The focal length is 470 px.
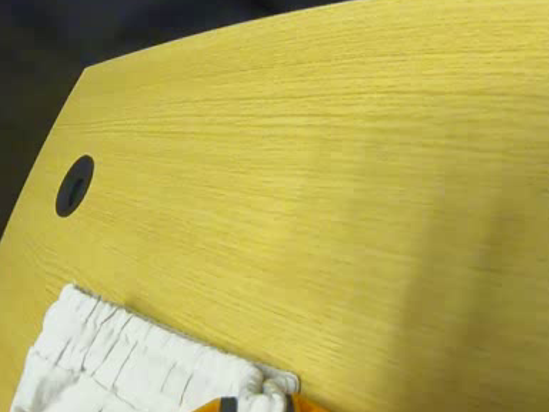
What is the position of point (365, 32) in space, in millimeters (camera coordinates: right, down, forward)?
(45, -95, 203)

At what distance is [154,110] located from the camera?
295mm

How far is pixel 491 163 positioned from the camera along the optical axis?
139 mm

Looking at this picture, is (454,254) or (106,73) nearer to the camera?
(454,254)

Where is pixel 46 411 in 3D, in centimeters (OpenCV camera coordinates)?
(-10.7, 11.2, 17.8)

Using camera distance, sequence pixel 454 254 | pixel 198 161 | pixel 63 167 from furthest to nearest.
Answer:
1. pixel 63 167
2. pixel 198 161
3. pixel 454 254

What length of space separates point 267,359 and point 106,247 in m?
0.14

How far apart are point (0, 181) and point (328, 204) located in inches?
14.31

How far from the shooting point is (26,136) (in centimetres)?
40.9

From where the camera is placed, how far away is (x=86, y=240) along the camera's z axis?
27.3cm

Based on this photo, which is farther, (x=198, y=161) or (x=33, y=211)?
(x=33, y=211)

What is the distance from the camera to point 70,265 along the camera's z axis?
27.3 centimetres

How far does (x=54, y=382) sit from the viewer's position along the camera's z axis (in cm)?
18.1

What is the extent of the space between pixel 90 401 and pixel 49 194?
230 millimetres

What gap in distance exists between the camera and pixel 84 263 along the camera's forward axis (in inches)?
10.39

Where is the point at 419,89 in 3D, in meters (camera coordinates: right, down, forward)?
(0.058, -0.052, 0.170)

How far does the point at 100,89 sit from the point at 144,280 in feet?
0.83

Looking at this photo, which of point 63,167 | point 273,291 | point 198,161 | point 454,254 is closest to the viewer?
point 454,254

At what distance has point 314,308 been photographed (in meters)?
0.16

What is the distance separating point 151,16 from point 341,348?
44.8 centimetres

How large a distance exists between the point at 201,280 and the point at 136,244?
6.0cm

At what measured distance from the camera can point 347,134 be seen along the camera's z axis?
183 millimetres
